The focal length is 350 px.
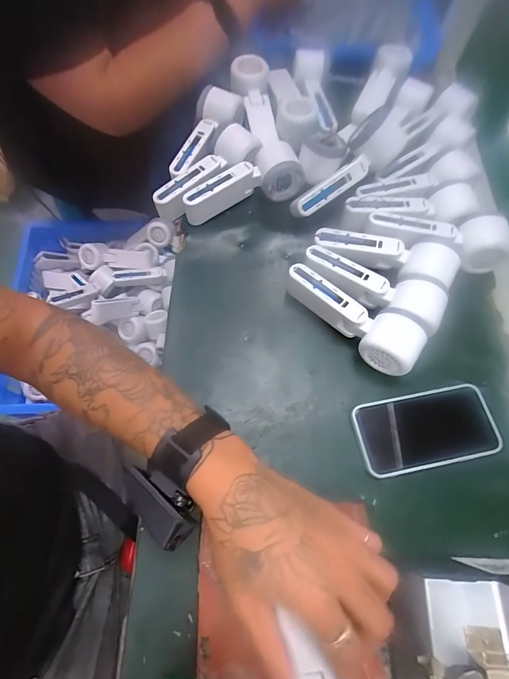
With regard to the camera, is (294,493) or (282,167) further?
(282,167)

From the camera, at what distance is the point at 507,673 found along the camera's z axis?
0.705 feet

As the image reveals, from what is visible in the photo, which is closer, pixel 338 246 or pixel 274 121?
pixel 338 246

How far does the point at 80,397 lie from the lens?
0.291m

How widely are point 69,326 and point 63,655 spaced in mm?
387

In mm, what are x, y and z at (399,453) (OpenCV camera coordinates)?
(147, 115, 350)

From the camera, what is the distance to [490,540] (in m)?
0.334

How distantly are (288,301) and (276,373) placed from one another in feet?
0.307

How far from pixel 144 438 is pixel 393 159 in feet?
1.453

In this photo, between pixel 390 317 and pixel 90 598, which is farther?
pixel 90 598

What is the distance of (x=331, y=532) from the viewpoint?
0.817 ft

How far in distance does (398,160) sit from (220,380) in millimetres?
362

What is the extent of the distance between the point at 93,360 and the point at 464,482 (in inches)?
14.79

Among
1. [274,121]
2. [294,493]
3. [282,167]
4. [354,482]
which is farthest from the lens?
[274,121]

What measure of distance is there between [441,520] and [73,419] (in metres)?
0.473

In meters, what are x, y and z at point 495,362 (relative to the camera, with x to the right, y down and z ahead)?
(0.268, 0.026, 0.386)

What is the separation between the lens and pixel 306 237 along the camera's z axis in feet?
1.461

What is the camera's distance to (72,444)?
1.531 ft

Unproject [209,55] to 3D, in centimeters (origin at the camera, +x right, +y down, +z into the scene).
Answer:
(-6.0, -37.9, 46.4)

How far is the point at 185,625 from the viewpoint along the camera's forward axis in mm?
298

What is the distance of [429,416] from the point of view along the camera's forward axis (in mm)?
364

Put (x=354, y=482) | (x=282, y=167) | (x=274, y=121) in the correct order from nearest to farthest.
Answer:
(x=354, y=482)
(x=282, y=167)
(x=274, y=121)

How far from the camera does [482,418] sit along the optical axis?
1.196 feet
